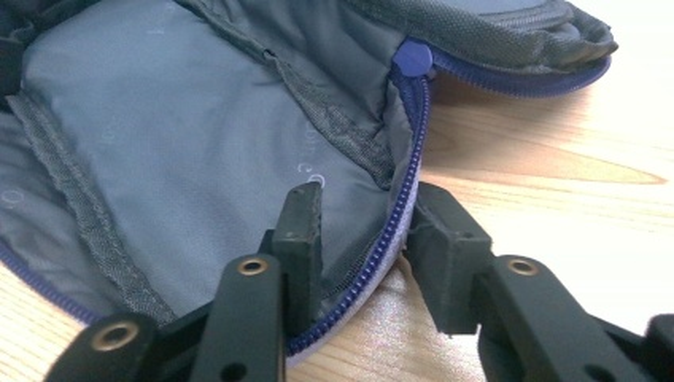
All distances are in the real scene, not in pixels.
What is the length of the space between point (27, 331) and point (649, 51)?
26.6cm

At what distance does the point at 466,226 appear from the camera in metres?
0.074

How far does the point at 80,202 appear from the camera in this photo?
10.9 cm

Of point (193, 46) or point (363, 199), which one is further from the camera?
point (193, 46)

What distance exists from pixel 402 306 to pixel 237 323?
0.069 m

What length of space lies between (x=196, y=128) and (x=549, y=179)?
139 millimetres

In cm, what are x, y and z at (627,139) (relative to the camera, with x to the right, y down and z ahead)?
(11.0, -1.9, 13.0)

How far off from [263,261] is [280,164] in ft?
0.216

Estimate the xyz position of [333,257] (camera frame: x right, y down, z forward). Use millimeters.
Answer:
(-1, 18, 96)

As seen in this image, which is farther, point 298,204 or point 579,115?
point 579,115

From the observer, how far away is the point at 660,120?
13.2 cm

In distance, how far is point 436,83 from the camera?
0.495ft

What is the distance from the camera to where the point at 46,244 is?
0.094 metres

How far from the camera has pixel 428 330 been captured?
0.107 meters

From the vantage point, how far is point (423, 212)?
0.081m

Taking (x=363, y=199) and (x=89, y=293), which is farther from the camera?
(x=363, y=199)

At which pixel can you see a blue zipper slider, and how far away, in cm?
[414,56], 10.7 cm

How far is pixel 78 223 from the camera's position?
10.1 cm
